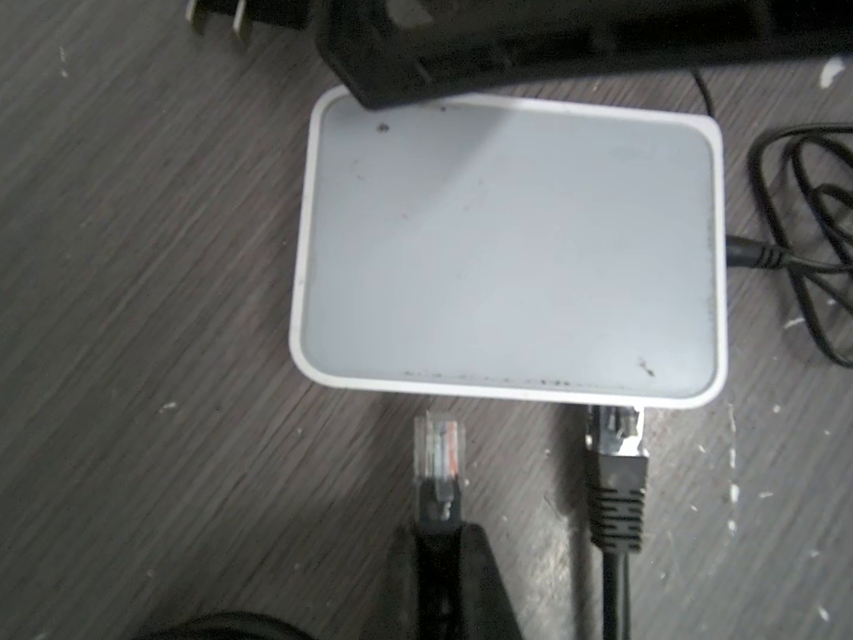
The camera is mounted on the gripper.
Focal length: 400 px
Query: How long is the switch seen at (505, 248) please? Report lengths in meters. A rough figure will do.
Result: 0.10 meters
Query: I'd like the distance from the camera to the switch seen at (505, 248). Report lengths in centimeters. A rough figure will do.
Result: 10 centimeters
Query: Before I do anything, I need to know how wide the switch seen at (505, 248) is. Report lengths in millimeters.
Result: 70 millimeters
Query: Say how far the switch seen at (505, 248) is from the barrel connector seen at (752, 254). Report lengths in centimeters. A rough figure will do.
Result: 8 centimeters
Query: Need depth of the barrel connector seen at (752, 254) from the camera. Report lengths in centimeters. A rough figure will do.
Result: 12 centimeters
